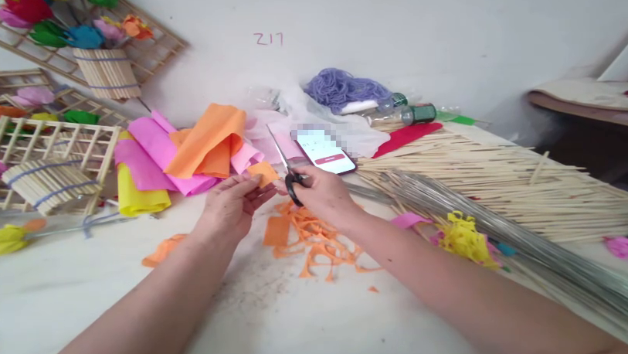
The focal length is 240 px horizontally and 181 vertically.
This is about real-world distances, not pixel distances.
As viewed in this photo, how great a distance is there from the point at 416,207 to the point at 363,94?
36.9cm

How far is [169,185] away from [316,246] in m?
0.28

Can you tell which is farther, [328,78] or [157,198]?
[328,78]

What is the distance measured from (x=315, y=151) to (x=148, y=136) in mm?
330

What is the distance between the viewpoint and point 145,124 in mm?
469

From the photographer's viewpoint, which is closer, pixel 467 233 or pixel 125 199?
pixel 467 233

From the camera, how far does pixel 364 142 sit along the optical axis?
1.578ft

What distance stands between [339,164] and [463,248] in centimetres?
24.7

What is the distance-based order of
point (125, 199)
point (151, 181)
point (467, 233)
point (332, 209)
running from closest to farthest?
point (332, 209) → point (467, 233) → point (125, 199) → point (151, 181)

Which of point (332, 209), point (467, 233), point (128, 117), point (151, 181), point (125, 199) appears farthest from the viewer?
point (128, 117)

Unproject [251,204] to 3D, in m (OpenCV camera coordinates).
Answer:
(-0.087, 0.049, 0.336)

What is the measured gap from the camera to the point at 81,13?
35.1 centimetres

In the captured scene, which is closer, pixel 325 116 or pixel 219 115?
pixel 219 115

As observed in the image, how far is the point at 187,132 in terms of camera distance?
17.59 inches

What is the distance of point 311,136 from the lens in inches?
19.60

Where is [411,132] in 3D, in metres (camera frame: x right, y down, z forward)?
(0.222, -0.135, 0.550)

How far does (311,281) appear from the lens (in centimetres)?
29.7

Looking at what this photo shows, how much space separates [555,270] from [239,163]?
18.19 inches

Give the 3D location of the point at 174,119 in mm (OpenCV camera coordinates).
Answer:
(-343, -190, 565)

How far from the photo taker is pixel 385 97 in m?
0.55

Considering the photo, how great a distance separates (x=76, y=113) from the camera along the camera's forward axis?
1.365ft

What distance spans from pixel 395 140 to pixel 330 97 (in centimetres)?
20.3

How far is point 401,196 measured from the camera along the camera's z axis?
39.5 centimetres
